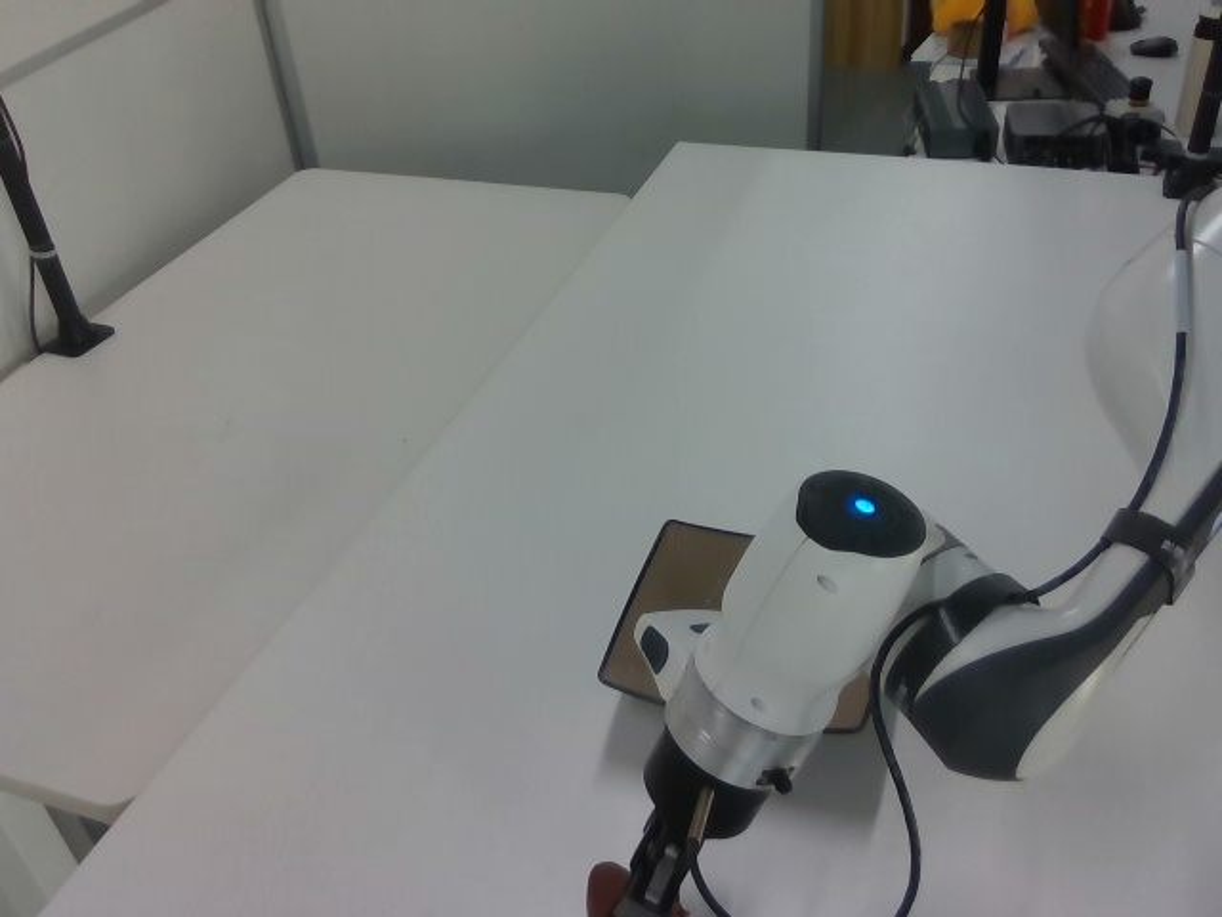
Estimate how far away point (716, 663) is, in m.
0.643
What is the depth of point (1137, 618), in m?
0.628
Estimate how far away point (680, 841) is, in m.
0.693
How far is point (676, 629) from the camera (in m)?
0.708
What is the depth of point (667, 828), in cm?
69.3
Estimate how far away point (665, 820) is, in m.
0.693
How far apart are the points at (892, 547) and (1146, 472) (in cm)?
18.0
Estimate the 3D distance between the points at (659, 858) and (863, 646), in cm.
19.7
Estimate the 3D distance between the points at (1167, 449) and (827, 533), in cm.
21.1
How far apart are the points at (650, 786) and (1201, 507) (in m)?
0.349
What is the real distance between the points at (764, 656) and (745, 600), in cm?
3.1
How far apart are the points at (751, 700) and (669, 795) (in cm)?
9.8
